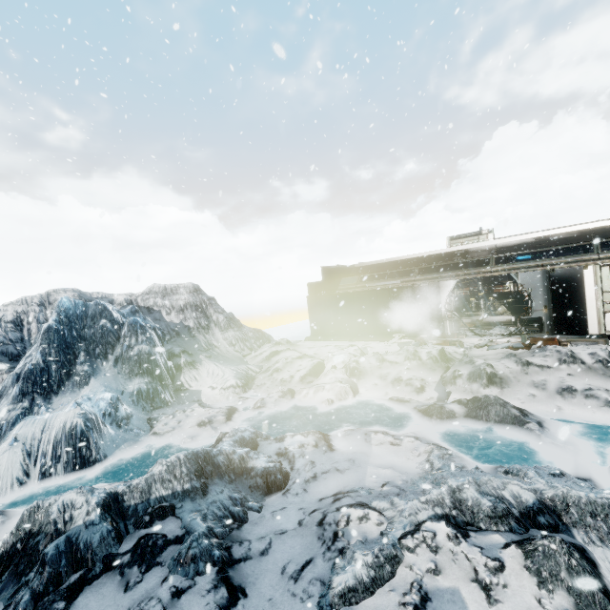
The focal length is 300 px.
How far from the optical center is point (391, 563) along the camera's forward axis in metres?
4.25

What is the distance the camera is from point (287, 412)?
1111cm

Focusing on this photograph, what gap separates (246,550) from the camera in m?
4.85

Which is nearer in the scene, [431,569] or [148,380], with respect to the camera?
[431,569]

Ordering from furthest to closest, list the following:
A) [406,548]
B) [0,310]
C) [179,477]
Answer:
[0,310] > [179,477] > [406,548]

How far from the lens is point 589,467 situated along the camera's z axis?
6238mm

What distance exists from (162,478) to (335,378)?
770cm

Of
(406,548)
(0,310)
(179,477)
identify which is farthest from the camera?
(0,310)

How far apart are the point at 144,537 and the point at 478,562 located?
4.94 m

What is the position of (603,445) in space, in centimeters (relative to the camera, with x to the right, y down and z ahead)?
(696, 327, 710)

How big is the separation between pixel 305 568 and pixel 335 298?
15503 mm

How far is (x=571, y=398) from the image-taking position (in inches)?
338

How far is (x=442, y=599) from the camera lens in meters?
3.78

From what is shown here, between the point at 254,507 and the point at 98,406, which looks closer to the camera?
the point at 254,507

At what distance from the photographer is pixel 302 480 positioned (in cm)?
661

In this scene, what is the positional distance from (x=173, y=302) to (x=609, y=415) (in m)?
19.9

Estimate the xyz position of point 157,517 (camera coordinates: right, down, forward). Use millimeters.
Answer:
(-2516, 3623, 5211)

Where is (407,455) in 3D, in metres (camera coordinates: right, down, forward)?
(2.43, 3.55, 7.22)

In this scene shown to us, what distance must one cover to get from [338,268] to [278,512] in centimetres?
1826

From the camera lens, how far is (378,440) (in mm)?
7953

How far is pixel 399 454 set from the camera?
24.0 feet

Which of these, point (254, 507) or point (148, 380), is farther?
point (148, 380)

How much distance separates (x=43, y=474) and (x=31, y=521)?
13.2ft
